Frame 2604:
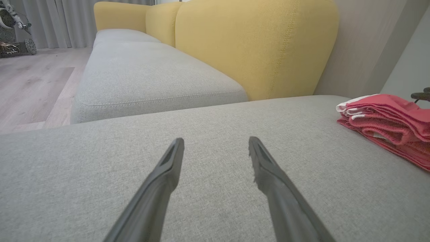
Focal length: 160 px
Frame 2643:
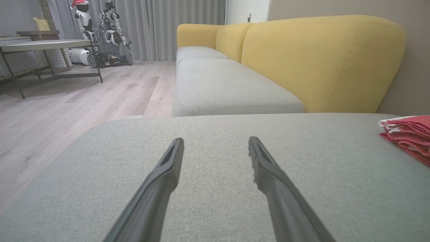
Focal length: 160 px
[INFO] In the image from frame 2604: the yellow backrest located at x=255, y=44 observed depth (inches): 24.0
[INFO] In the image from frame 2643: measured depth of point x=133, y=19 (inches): 118.1
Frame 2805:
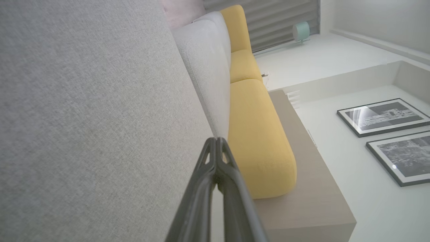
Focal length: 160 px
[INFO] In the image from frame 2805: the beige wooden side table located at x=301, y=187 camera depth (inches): 37.4
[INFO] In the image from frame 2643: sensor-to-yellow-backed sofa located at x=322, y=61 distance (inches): 25.9
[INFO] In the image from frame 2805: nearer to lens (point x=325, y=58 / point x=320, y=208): point x=320, y=208
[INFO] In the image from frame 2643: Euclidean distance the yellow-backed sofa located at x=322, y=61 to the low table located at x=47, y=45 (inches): 84.2
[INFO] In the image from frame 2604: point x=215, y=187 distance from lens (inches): 6.7
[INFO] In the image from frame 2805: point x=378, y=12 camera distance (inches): 81.3
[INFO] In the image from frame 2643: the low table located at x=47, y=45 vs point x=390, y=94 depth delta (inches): 28.5
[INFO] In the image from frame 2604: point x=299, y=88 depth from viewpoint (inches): 25.6
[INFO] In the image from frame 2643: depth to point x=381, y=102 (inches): 27.7
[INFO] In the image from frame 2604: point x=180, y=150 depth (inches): 3.8
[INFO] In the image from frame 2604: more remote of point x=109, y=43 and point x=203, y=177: point x=109, y=43
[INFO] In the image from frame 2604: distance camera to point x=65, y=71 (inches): 62.0
